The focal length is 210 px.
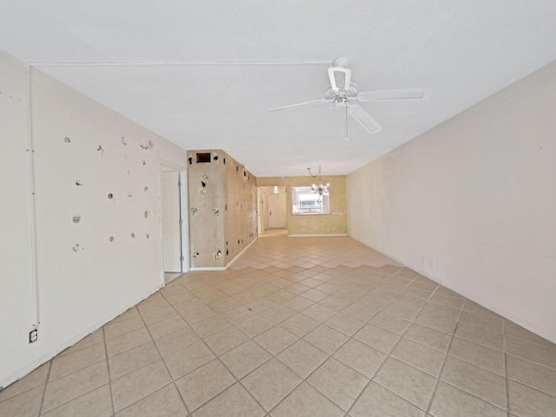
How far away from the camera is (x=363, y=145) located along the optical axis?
12.8 ft

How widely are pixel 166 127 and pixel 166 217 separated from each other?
1.78 metres

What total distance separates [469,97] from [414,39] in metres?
1.41

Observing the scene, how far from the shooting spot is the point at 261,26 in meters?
1.31

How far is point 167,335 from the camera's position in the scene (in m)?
2.12

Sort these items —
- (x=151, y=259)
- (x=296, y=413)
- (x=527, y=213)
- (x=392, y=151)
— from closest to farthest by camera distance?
1. (x=296, y=413)
2. (x=527, y=213)
3. (x=151, y=259)
4. (x=392, y=151)

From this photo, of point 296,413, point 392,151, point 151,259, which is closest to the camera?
point 296,413

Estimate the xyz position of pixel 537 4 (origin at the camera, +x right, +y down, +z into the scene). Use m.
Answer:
(1.54, -1.21, 1.15)

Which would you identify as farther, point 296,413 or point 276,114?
point 276,114

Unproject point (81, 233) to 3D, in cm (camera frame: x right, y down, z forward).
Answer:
(-192, 25, 210)

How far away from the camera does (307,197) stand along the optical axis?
804 cm

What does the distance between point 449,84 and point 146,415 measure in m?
3.55

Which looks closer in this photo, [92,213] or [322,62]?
[322,62]

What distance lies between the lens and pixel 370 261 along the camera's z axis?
4423 millimetres

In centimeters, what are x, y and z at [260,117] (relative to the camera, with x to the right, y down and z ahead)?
(-21, -115, 260)

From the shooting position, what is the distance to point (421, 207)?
135 inches

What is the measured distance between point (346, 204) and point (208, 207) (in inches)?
215

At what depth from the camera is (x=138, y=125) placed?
287cm

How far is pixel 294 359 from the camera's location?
169 centimetres

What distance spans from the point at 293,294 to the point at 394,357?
1465mm

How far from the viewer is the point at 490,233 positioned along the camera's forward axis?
2.27m

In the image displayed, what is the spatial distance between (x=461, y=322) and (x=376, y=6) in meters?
2.88

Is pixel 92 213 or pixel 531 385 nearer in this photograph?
pixel 531 385
